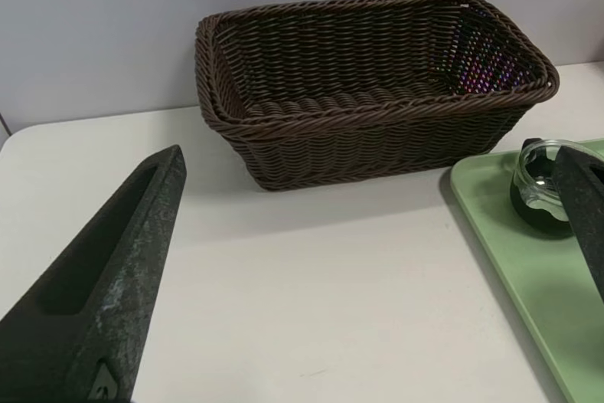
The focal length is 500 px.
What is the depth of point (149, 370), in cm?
32.4
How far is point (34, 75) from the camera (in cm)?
49.7
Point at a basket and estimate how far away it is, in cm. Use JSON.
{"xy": [368, 87], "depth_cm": 55.8}
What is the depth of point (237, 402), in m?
0.31
